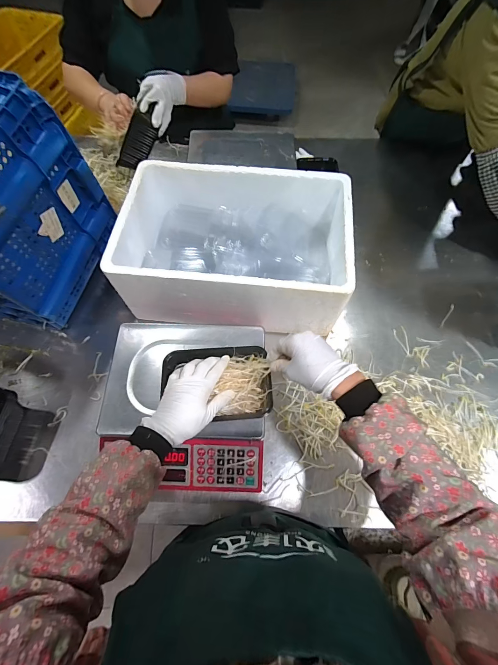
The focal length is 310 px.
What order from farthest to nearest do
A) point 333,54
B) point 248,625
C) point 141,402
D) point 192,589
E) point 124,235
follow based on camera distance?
point 333,54
point 124,235
point 141,402
point 192,589
point 248,625

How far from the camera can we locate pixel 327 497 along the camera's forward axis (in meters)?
0.586

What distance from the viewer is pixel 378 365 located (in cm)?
69.2

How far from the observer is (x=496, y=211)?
2.421ft

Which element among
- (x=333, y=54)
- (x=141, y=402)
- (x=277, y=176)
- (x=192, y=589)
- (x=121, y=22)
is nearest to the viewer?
(x=192, y=589)

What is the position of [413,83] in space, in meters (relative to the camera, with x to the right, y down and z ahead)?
(0.470, -0.710, 0.875)

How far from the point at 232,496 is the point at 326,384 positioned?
1.131ft

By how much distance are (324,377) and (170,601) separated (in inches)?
10.72

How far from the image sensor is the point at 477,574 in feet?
0.852

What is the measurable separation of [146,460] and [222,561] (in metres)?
0.140

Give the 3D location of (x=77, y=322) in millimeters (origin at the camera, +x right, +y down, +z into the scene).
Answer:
(-429, -24, 766)

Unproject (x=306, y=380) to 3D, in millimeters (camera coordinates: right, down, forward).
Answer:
(76, 65, 409)

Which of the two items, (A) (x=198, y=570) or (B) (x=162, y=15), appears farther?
(B) (x=162, y=15)

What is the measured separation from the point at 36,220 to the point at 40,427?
0.430 m

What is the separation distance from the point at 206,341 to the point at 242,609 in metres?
0.435

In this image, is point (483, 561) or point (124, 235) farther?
point (124, 235)

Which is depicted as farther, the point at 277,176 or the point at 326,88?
the point at 326,88

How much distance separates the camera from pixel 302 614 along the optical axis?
0.783 ft

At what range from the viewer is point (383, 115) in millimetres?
1049

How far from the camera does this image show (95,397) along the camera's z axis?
68.0 centimetres

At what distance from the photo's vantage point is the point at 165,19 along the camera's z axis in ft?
2.680

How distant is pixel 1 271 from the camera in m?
0.547

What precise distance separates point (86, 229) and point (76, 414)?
0.419 meters
